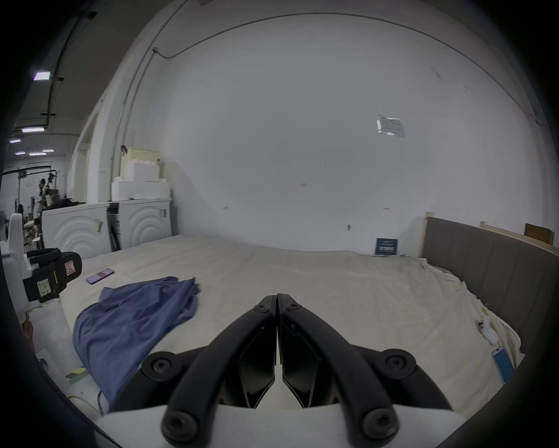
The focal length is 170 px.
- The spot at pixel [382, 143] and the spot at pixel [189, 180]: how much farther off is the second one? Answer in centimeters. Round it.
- 45 cm more distance.
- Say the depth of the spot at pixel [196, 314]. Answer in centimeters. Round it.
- Looks like 41 cm.
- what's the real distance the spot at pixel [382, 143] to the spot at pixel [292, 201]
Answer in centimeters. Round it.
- That's roughly 80 cm.
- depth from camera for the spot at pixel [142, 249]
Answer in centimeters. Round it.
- 85 cm, roughly.
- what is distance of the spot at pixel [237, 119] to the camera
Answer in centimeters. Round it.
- 119 cm.
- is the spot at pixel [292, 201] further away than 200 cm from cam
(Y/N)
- N
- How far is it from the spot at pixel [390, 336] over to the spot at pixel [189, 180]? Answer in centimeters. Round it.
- ~175 cm
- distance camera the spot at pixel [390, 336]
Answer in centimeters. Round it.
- 32 cm, roughly.
